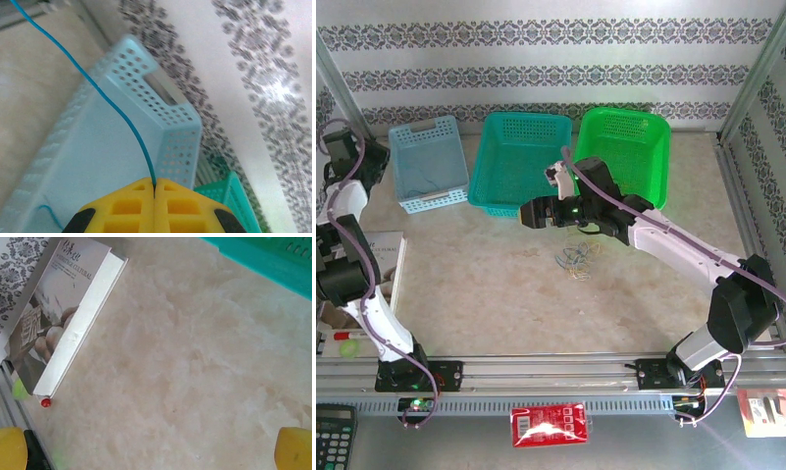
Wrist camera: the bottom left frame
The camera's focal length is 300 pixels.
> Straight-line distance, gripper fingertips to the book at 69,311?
Roughly 41.6 cm.
